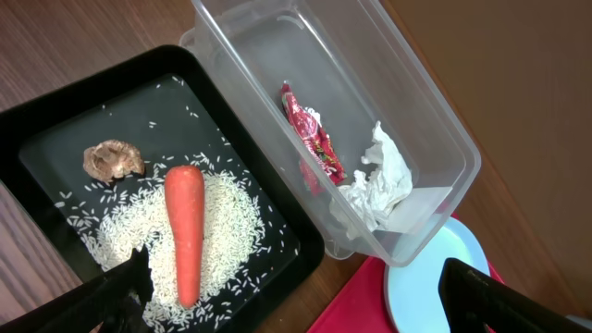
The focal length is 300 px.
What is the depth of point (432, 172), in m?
0.385
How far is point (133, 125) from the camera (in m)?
0.301
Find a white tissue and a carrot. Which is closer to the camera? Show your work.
White tissue: pixel (373, 194), depth ≈ 33.3 cm
Carrot: pixel (183, 180), depth ≈ 27.5 cm
Depths: 27.5 < 33.3
Closer to the camera: carrot
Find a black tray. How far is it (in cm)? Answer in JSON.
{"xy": [62, 123], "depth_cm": 27.7}
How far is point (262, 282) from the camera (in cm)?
32.1
